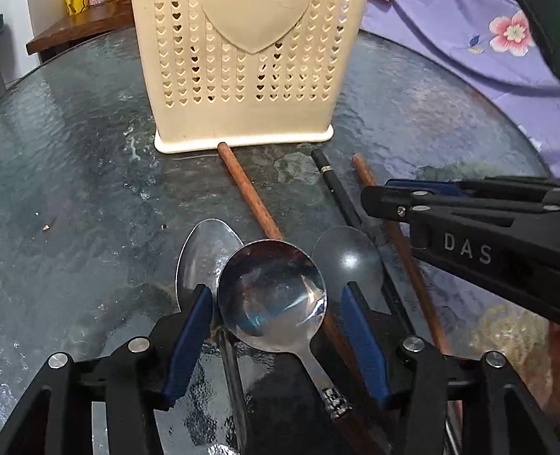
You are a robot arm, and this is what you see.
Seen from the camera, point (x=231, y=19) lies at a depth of 12.4 cm.
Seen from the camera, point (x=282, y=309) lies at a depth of 11.7 cm.
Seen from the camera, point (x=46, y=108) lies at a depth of 22.6 cm.
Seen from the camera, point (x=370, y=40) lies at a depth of 43.3 cm.
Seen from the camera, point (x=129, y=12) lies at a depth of 50.7 cm.
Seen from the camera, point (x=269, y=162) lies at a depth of 19.4 cm.
